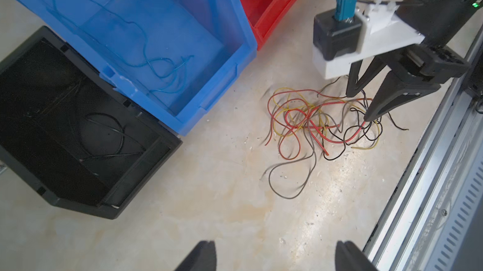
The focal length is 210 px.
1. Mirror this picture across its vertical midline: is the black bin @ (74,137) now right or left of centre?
right
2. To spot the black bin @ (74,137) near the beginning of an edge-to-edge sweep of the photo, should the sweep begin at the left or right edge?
left
